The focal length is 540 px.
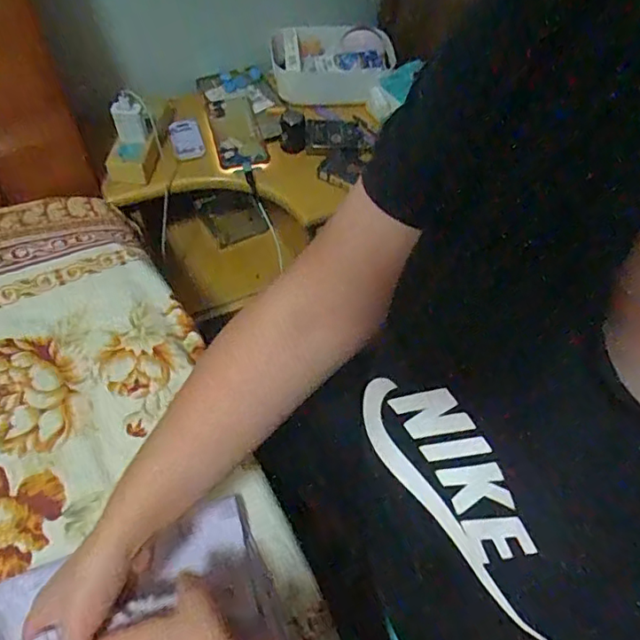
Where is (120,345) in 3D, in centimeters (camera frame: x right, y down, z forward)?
(-22.8, 2.9, 62.3)

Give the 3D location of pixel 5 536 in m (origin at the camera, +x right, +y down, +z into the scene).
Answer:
(-0.290, 0.200, 0.503)

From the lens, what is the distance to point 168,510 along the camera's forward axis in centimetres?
39.1

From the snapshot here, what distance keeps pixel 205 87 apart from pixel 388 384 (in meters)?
0.88

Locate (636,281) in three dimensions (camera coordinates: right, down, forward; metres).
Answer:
(0.127, -0.015, 0.218)

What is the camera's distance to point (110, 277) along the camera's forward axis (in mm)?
669

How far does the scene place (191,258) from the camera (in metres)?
0.97

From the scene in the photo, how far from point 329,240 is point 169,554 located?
1.062ft

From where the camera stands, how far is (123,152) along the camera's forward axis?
2.715 ft

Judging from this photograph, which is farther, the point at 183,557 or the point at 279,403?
the point at 183,557

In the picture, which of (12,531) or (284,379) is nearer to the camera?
(284,379)

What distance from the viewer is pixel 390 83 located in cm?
97.1

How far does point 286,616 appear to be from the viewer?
1.647ft

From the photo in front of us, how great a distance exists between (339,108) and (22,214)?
540mm

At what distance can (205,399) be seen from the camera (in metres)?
0.39

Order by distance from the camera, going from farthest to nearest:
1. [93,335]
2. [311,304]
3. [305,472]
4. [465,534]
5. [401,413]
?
1. [93,335]
2. [305,472]
3. [311,304]
4. [401,413]
5. [465,534]

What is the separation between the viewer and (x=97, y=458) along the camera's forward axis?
55.2 cm

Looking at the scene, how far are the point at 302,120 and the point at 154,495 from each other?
712 millimetres

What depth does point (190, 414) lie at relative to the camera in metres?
0.39

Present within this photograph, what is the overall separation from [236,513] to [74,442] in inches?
7.30

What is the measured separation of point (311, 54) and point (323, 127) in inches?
6.32

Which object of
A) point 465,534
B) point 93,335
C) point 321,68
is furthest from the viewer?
point 321,68
